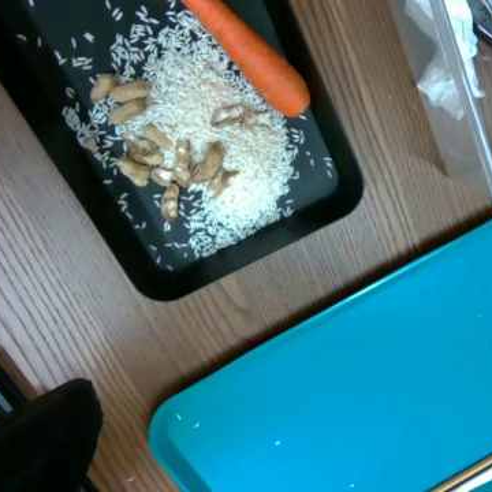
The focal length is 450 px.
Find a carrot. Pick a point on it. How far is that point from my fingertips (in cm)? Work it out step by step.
Where the fingertips would meet: pixel (307, 404), depth ≈ 9.5 cm
Carrot: pixel (272, 75), depth ≈ 31.0 cm
Ahead = object depth - fingertip depth = 31.0 - 9.5 = 21.5 cm
Right of the fingertips ≈ -2.7 cm
Down from the fingertips ≈ -15.4 cm
Straight-line distance = sqrt(ahead^2 + right^2 + down^2) = sqrt(21.5^2 + (-2.7)^2 + (-15.4)^2) = 26.6 cm
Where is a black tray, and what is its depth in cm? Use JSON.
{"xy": [166, 271], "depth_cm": 35.9}
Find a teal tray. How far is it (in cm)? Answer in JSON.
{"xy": [369, 403], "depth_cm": 43.2}
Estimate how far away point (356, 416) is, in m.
0.43
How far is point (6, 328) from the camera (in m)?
0.35
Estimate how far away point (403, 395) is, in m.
0.44
